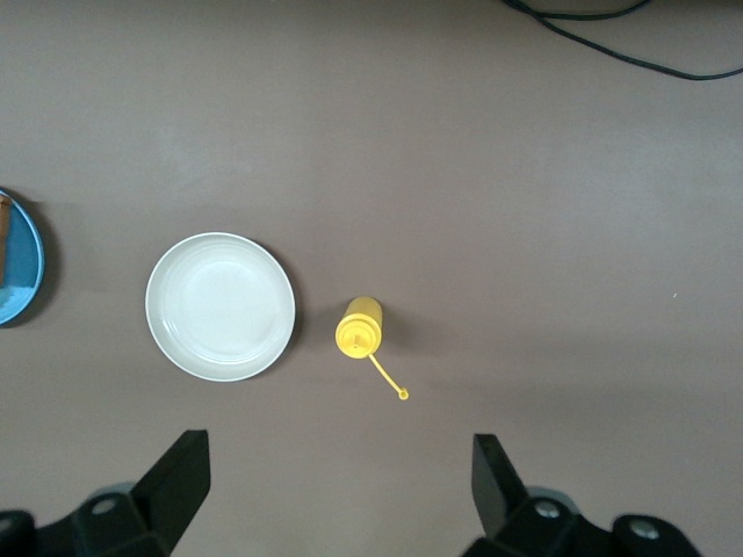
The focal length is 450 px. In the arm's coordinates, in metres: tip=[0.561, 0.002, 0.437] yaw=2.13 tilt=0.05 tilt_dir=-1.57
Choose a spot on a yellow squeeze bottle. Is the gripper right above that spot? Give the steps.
Yellow squeeze bottle: at (360, 327)
Going straight down, the gripper lands at: (377, 295)
Offset right in the picture ≈ -0.012 m
Offset up in the picture ≈ -0.012 m
Picture right, in the arm's axes = (cos(yaw), sin(yaw)) = (cos(2.13), sin(2.13)) = (-0.531, 0.848)
Picture up, in the arm's axes = (-sin(yaw), cos(yaw)) = (-0.848, -0.531)
Move = offset right × picture right + offset up × picture up = -0.012 × (-0.531, 0.848) + (-0.012) × (-0.848, -0.531) = (0.017, -0.004) m
New position = tip + move = (0.561, 0.002) + (0.017, -0.004) = (0.578, -0.002) m
Length of the move = √(0.017² + (-0.004)²) = 0.017 m
Lined up (within 0.02 m)? 0.017 < 0.02, so yes
